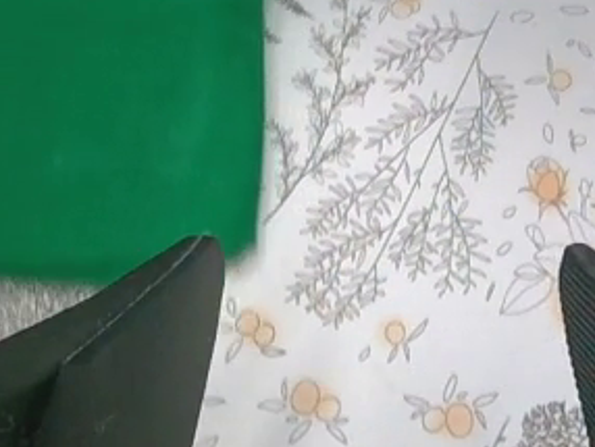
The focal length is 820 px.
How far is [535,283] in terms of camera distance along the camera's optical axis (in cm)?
33.1

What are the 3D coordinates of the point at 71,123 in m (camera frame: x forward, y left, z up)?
(0.322, 0.086, 0.039)

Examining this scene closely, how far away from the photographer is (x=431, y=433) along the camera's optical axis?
32.2cm

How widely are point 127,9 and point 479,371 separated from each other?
199 mm

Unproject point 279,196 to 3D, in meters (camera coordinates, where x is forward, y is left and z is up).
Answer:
(0.338, 0.006, 0.012)

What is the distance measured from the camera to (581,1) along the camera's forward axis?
1.155 ft

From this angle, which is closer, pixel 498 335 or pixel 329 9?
pixel 498 335

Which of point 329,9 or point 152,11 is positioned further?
point 329,9

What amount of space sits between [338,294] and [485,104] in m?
0.10

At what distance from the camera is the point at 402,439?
0.32 m

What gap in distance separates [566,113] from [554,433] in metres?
0.13

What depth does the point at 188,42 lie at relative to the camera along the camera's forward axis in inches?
12.77

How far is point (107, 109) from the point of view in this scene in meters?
0.32

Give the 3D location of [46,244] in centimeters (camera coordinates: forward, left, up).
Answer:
(32.0, 9.3, -0.7)

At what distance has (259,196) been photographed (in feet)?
1.10

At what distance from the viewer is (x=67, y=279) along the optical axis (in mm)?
327

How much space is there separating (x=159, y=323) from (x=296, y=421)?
214 mm

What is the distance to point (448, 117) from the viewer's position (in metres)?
0.34

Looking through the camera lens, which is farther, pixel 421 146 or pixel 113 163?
pixel 421 146

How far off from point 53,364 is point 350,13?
285 millimetres
